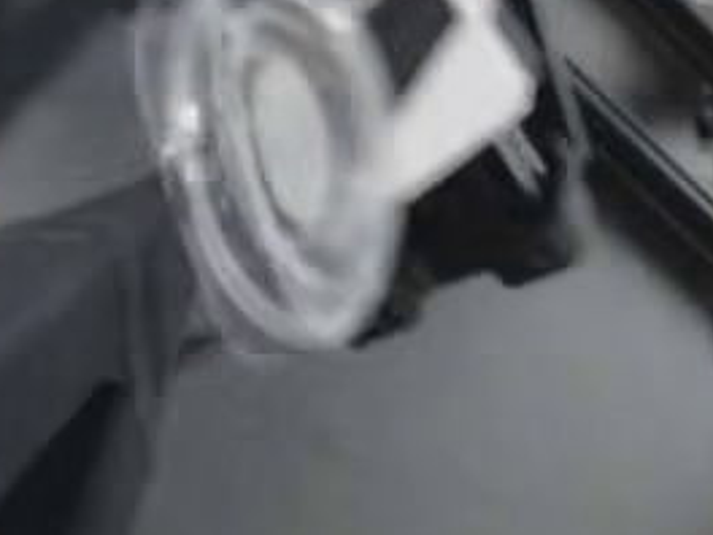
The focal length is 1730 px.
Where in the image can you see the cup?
(268, 141)

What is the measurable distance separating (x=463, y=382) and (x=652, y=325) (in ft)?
0.393

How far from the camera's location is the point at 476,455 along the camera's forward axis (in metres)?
0.413

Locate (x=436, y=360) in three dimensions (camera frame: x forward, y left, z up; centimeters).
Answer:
(42.4, -1.9, -2.3)

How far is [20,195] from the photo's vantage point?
0.346 metres

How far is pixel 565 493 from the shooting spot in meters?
0.434

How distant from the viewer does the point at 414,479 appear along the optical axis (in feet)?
1.280

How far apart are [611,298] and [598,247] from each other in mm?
20

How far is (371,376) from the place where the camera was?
1.310 feet

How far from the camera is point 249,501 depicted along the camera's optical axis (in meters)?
0.345

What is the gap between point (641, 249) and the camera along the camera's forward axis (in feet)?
1.819

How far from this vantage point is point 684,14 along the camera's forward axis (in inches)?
26.54

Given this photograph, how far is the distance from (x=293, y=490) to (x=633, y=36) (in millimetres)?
352

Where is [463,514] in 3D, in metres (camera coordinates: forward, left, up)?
(0.395, -0.024, -0.056)
